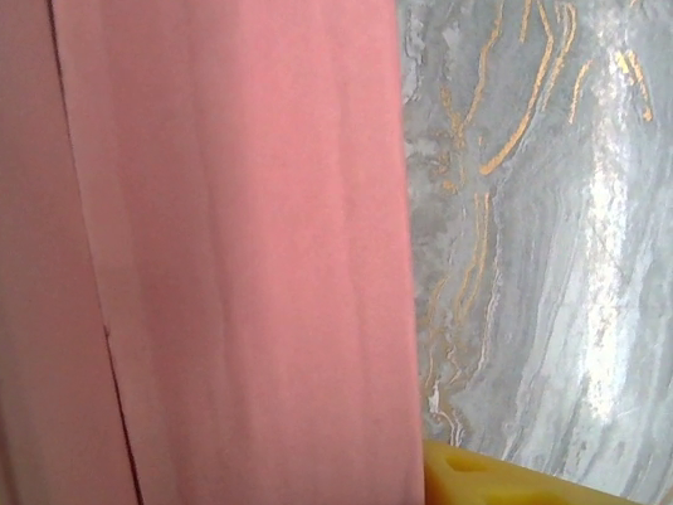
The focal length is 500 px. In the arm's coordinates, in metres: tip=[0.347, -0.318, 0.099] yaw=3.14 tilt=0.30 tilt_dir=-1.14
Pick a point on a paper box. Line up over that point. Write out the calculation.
Paper box: pixel (222, 272)
Where the gripper would land: (283, 471)
Gap right in the picture ≈ -0.003 m
Gap up in the picture ≈ 0.042 m
Picture right, in the arm's axes = (cos(yaw), sin(yaw)) = (cos(3.14), sin(3.14)) = (-1.000, 0.002)
Picture up, in the arm's axes = (-sin(yaw), cos(yaw)) = (-0.002, -1.000)
Move = gap right × picture right + gap up × picture up = -0.003 × (-1.000, 0.002) + 0.042 × (-0.002, -1.000) = (0.003, -0.042) m
New position = tip + move = (0.347, -0.318) + (0.003, -0.042) = (0.350, -0.360) m
Length of the move = √(0.003² + (-0.042)²) = 0.042 m
Lined up before the move (within 0.02 m)? 0.042 ≥ 0.02, so no
